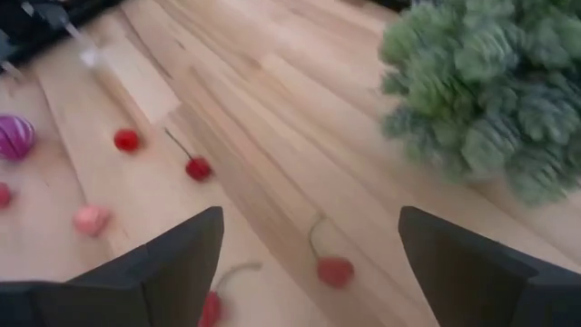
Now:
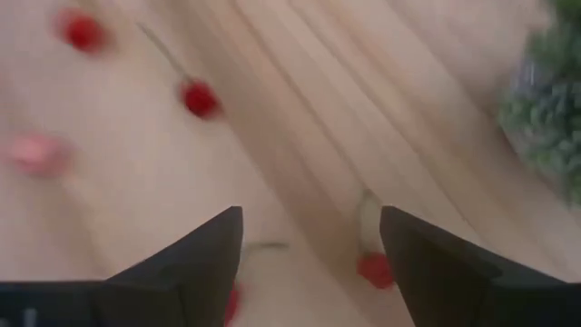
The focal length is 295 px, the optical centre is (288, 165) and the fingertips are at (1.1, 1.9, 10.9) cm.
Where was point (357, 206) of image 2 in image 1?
[313, 226]
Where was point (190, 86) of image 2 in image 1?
[191, 162]
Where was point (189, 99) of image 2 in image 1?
[190, 169]
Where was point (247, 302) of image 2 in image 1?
[228, 314]
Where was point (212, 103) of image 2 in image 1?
[208, 170]
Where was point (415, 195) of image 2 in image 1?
[361, 213]
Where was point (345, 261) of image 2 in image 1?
[305, 269]
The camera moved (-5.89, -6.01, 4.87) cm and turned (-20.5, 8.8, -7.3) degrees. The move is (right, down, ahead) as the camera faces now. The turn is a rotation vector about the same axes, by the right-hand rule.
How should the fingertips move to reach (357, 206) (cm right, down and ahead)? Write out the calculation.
In image 1: (313, 226)
Lens distortion: small
With the camera's turn undone = (313, 226) rotated by (20.5, -8.8, 7.3) degrees = (266, 119)
Disparity in x = 266 - 357 = -91 px
Pixels from centre = 266 - 288 = -22 px
Depth = (focal length · move right - pixels from centre · move ahead) / disparity = (295 · (-5.89) - (-22) · 4.87) / (-91) = (-1737.55 - (-107.14)) / (-91) = -1630.41 / (-91) = 17.9 cm
Right of the camera = (x - centre x) · depth / focal length = (357 - 288) · 17.9 / 295 = 4.2 cm
Down from the camera = (y - centre y) · depth / focal length = (206 - 165) · 17.9 / 295 = 2.5 cm
From the fingertips = (right, down, depth) - fingertips = (4.2, 2.5, 17.9) - (1.1, 1.9, 10.9) = (3.1, 0.6, 7.0) cm
Between the fingers? no
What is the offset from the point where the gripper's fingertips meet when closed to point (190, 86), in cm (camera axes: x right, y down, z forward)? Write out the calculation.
In image 1: (191, 162)
Lens distortion: small
With the camera's turn undone = (191, 162) rotated by (20.5, -8.8, 7.3) degrees = (135, 29)
Disparity in y = 29 - 86 = -57 px
Pixels from centre = 29 - 165 = -136 px
Depth = (focal length · move down - pixels from centre · move ahead) / disparity = (295 · (-6.01) - (-136) · 4.87) / (-57) = (-1772.95 - (-662.32)) / (-57) = -1110.63 / (-57) = 19.5 cm
Right of the camera = (x - centre x) · depth / focal length = (190 - 288) · 19.5 / 295 = -6.5 cm
Down from the camera = (y - centre y) · depth / focal length = (86 - 165) · 19.5 / 295 = -5.2 cm
From the fingertips = (right, down, depth) - fingertips = (-6.5, -5.2, 19.5) - (1.1, 1.9, 10.9) = (-7.6, -7.1, 8.6) cm
Between the fingers? no
